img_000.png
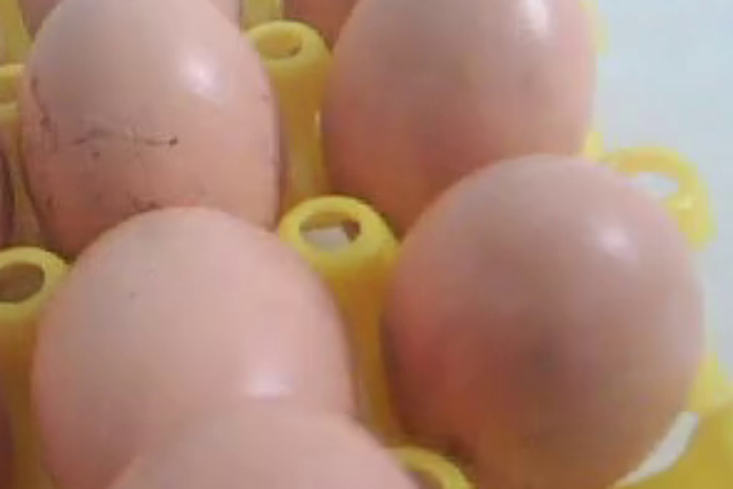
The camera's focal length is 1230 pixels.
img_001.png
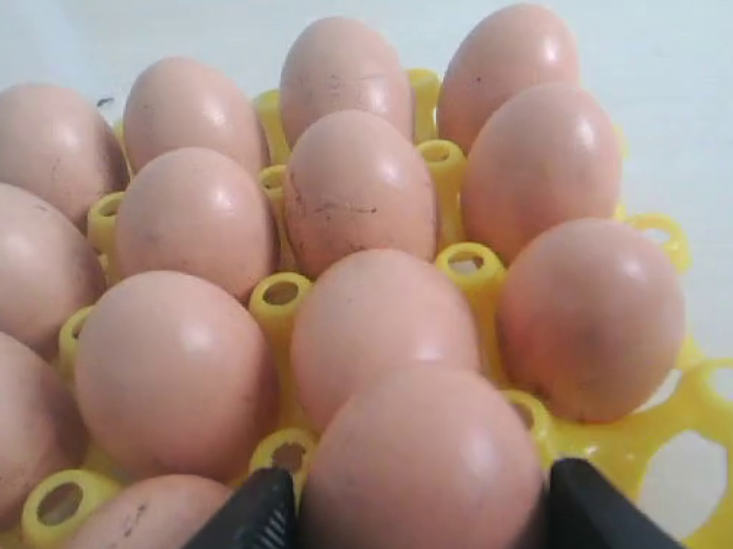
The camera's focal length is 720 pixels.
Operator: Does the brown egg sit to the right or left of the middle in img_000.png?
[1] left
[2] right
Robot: 2
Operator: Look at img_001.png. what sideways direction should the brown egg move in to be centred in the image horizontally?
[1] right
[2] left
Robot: 2
